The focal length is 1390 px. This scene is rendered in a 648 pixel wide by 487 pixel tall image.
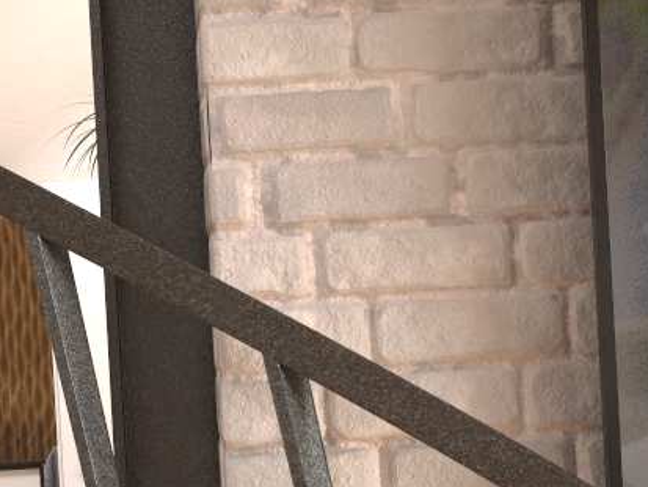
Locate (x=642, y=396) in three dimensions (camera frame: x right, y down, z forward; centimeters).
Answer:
(30, 14, 133)

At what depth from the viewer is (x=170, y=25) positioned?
5.00 ft

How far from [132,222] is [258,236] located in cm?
20

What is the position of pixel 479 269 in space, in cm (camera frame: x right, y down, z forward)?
(15, 3, 139)

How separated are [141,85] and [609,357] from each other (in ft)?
1.88

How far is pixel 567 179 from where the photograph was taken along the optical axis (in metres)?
1.41

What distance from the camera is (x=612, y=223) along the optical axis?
133 cm

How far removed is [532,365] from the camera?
140 centimetres

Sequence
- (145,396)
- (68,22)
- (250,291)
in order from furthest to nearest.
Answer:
(68,22), (145,396), (250,291)

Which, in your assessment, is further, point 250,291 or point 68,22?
point 68,22

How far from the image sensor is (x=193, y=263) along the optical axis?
152 cm

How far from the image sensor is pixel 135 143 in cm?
151

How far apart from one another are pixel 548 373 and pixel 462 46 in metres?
0.33

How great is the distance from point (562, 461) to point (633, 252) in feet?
0.73

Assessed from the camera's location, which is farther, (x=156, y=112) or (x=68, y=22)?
(x=68, y=22)

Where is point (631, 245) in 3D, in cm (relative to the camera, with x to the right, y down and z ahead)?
(28, 0, 133)

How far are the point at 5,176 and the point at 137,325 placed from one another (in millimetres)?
292

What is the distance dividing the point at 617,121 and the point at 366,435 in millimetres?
383

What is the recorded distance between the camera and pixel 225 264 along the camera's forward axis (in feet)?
4.47

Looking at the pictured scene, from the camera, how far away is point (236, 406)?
1360 mm

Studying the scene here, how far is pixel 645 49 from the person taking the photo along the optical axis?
1333mm

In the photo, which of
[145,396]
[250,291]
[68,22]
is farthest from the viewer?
[68,22]

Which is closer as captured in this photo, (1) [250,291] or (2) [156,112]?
(1) [250,291]
